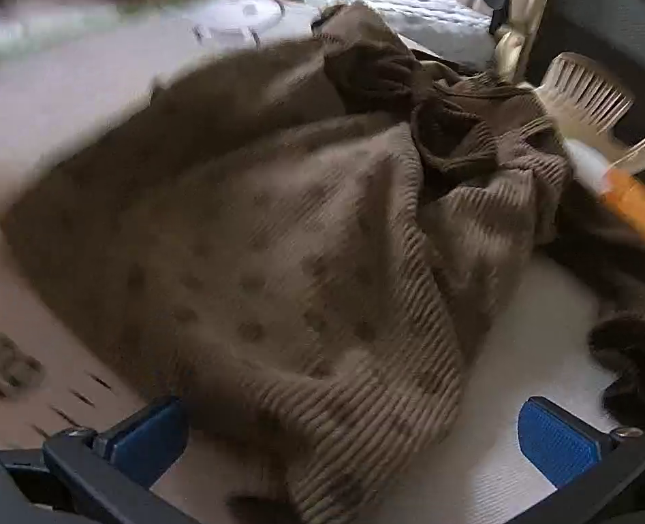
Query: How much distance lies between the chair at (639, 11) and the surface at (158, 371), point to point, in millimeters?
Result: 1095
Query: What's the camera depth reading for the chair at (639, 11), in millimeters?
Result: 803
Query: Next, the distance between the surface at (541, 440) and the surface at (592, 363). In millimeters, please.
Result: 156
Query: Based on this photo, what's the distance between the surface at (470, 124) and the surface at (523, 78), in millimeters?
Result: 890
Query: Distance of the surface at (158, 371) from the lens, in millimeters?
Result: 163
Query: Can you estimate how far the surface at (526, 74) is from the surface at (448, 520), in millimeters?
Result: 1104
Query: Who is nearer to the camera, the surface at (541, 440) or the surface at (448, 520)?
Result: surface at (541, 440)
